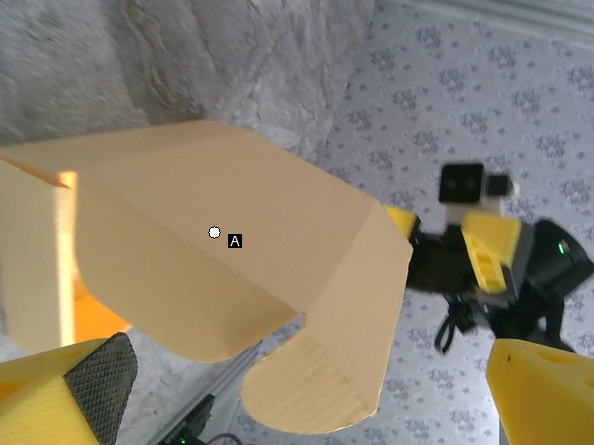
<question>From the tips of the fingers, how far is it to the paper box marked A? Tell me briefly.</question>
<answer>Close to 64 millimetres.</answer>
